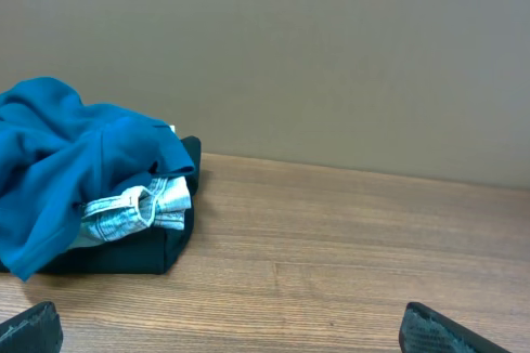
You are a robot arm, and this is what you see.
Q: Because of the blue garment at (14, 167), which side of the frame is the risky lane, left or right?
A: Left.
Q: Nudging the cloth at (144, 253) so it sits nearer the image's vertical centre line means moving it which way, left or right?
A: Right.
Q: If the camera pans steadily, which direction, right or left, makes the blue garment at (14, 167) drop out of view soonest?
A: Right.
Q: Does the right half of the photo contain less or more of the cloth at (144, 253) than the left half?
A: Less.
